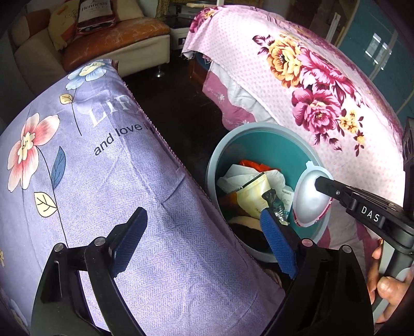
| the bin near (x=271, y=144) distance from viewpoint | 30.3 cm |
| nearer to lens (the cream pouch near (x=252, y=196) / the sofa near (x=116, y=46)) | the cream pouch |
| the spot at (x=320, y=230) distance to camera | 19.3 cm |
| estimated depth of the purple flowered cloth near (x=90, y=168) | 14.6 cm |
| camera range to the spot at (x=247, y=73) | 37.7 cm |
| the spot at (x=257, y=266) observed depth | 16.0 cm |
